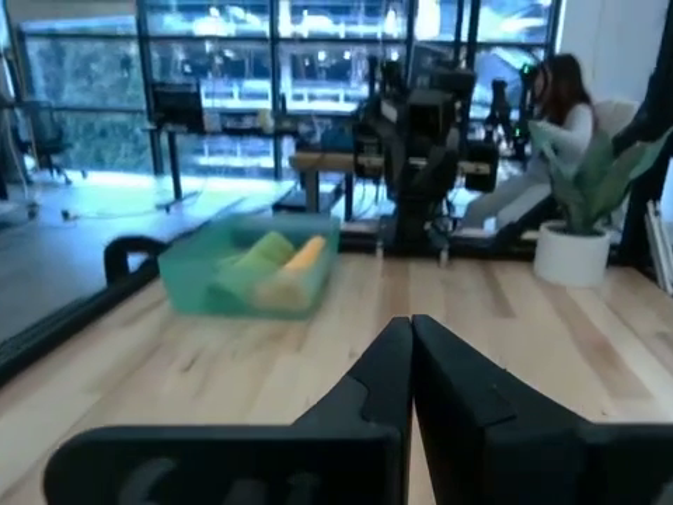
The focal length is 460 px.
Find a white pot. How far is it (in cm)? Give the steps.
Pixel: (572, 257)
Opposite edges: (536, 248), (606, 262)
Size in pixels = sqrt((606 - 536)^2 + (262 - 248)^2) = 71 px
Real size: about 9.7 cm
Depth = focal length * real size / size in pixels = 460 * 9.7 / 71 = 62.8 cm
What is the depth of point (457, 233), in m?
0.78
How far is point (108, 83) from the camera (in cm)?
364.2
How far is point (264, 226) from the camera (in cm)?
72.4
